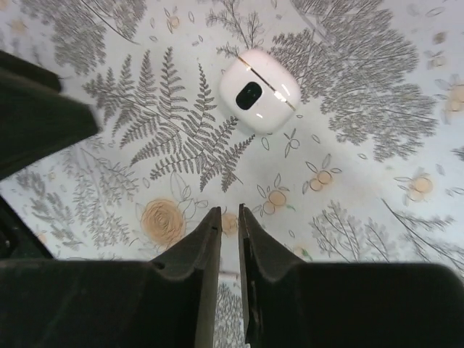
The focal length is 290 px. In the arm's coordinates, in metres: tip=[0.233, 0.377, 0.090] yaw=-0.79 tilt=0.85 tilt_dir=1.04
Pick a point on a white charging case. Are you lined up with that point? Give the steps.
White charging case: at (254, 68)
Going straight down, the gripper lands at: (256, 197)
Error right in the picture ~ 0.003 m
Error up in the picture ~ 0.087 m
Picture right, in the arm's axes = (cos(yaw), sin(yaw)) = (cos(-0.79), sin(-0.79)) = (0.704, -0.710)
Picture up, in the arm's axes = (-sin(yaw), cos(yaw)) = (0.710, 0.704)
Move = error right * picture right + error up * picture up = 0.003 * (0.704, -0.710) + 0.087 * (0.710, 0.704) = (0.064, 0.059) m
New position = tip + move = (0.233, 0.377) + (0.064, 0.059) = (0.297, 0.436) m
Length of the move = sqrt(0.064**2 + 0.059**2) = 0.087 m
Lined up (within 0.02 m)? 0.087 >= 0.02, so no
